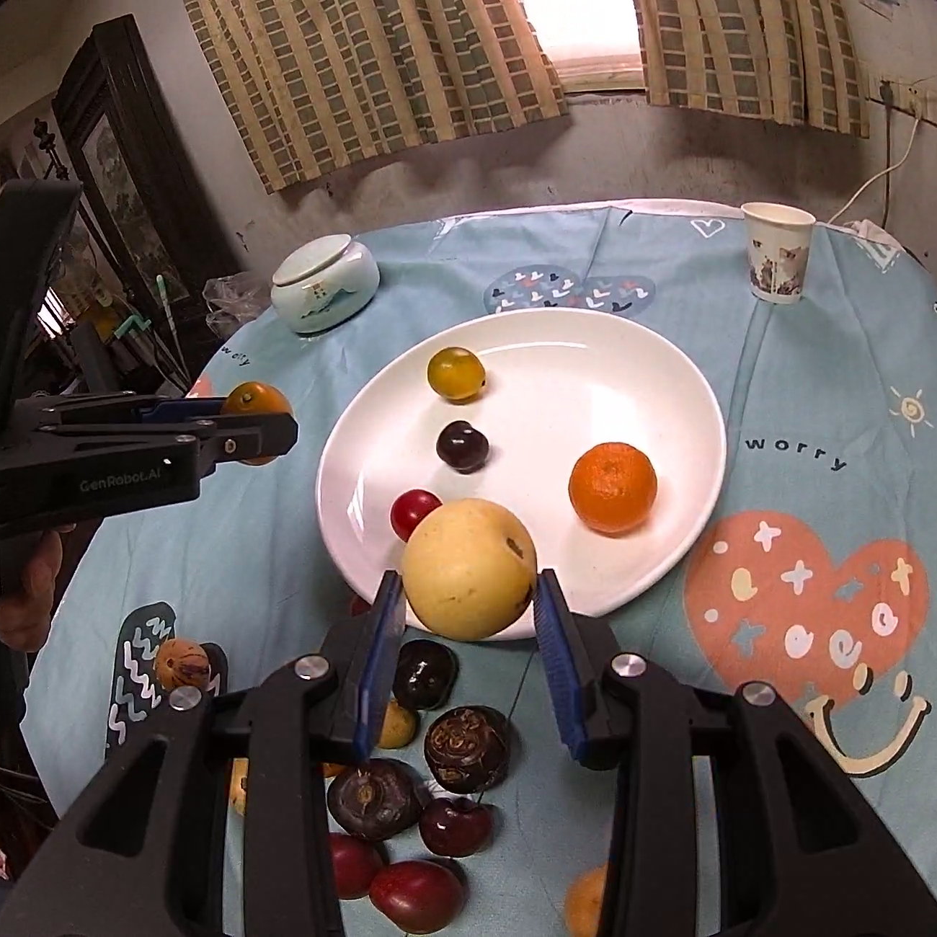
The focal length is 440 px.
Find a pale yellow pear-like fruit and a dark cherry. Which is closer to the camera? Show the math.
Pale yellow pear-like fruit: pixel (470, 569), depth ≈ 10.7 cm
Dark cherry: pixel (463, 447), depth ≈ 27.1 cm
Compare the depths: 10.7 < 27.1
Closer: pale yellow pear-like fruit
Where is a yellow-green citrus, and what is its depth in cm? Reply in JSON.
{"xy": [455, 373], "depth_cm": 30.6}
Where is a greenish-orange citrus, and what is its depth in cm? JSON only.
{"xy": [256, 398], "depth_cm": 17.8}
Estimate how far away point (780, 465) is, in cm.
22.3
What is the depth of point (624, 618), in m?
0.20
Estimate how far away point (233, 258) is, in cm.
137.1
